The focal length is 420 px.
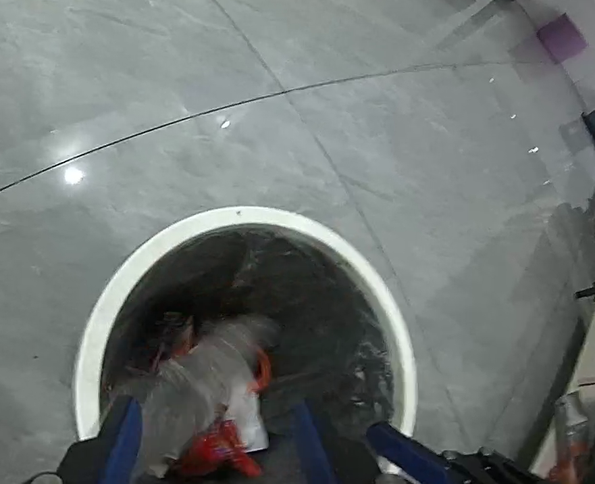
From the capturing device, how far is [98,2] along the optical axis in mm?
594

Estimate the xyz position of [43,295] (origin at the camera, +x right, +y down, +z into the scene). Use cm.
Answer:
(-29.2, 5.7, 41.5)

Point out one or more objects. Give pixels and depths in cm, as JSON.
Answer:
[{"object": "round bin", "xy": [244, 217], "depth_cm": 27.6}]

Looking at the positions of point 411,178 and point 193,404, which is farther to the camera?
point 411,178

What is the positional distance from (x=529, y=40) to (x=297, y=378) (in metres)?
2.997

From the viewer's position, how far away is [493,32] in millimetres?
1747

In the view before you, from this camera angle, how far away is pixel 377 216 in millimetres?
755

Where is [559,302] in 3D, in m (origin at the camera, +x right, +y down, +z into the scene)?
(0.878, 0.161, 1.169)

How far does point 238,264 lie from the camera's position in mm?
319

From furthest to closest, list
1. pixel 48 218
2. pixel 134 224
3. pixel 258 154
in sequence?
1. pixel 258 154
2. pixel 134 224
3. pixel 48 218

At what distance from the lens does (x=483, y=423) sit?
2.567 ft

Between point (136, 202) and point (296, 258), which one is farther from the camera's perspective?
point (136, 202)

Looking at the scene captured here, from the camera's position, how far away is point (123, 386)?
30.5cm

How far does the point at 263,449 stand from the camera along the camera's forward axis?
392 millimetres

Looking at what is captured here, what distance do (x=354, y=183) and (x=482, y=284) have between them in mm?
408

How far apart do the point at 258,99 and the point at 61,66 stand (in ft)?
1.089

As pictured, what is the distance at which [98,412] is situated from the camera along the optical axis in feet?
0.623

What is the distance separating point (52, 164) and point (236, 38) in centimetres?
43.3
